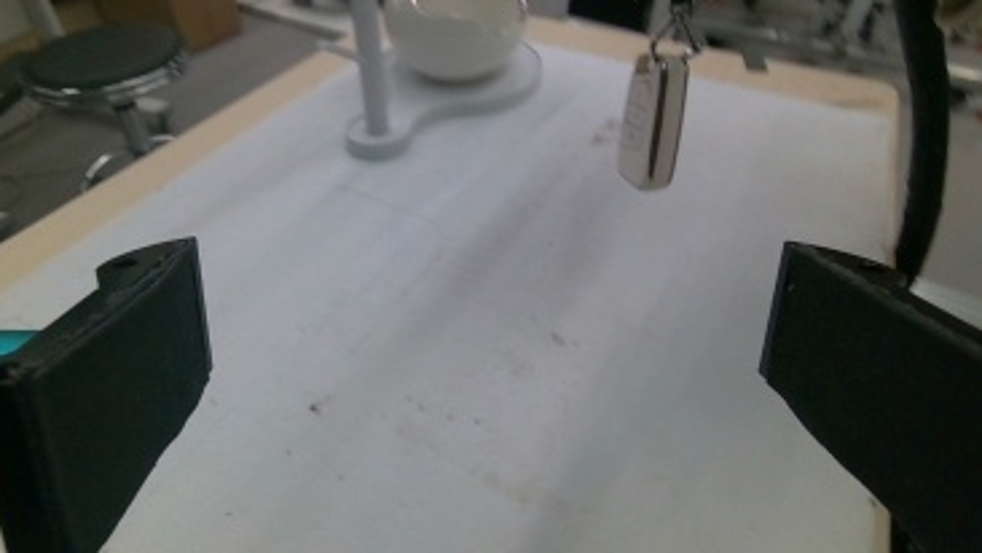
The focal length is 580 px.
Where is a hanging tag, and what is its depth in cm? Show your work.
Pixel: (653, 119)
Endpoints: (642, 190), (662, 54)
Span in the image = √((662 − 642)² + (190 − 54)²) = 137 px
Real span ≈ 6.3 cm
Distance from the camera = focal length × real span ÷ span in the image = 580 × 6.3 ÷ 137 = 26.7 cm
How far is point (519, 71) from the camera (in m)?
0.579
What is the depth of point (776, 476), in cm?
27.7
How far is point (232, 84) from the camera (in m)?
1.973
